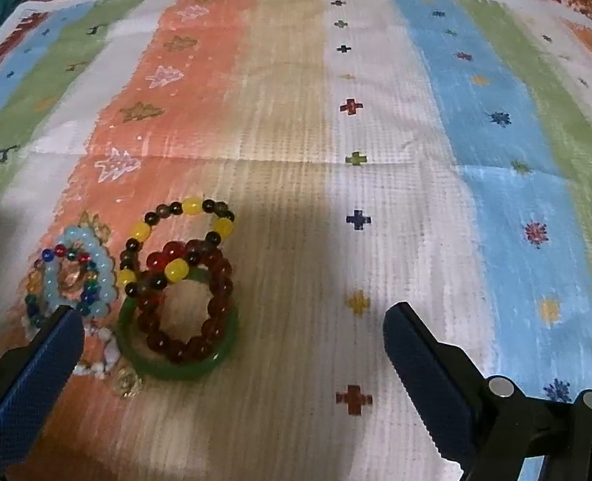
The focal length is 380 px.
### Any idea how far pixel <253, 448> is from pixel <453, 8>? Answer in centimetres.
about 56.7 cm

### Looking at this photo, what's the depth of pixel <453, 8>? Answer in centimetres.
about 43.4 cm

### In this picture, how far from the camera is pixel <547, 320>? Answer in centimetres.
about 20.6 cm

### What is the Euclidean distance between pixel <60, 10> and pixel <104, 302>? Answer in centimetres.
about 61.4 cm

